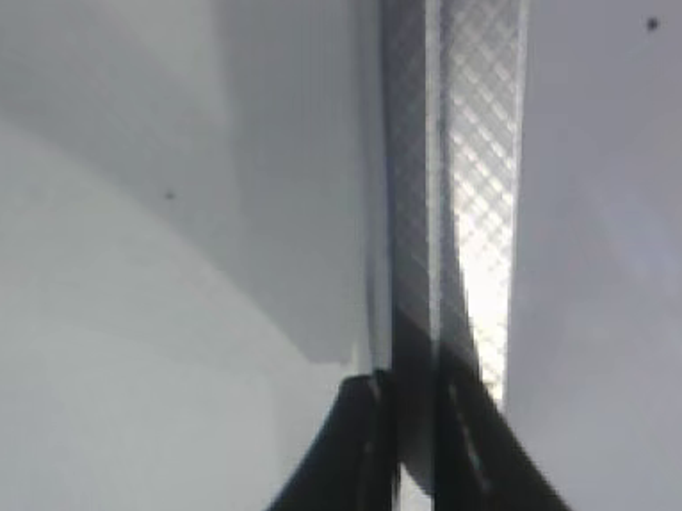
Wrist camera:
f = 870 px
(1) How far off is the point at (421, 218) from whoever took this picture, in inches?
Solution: about 4.3in
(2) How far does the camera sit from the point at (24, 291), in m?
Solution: about 0.122m
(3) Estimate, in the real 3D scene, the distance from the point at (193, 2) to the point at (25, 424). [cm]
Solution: about 7.2cm
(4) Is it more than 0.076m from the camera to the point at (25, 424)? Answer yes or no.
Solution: yes
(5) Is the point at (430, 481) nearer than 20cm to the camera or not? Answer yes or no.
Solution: yes
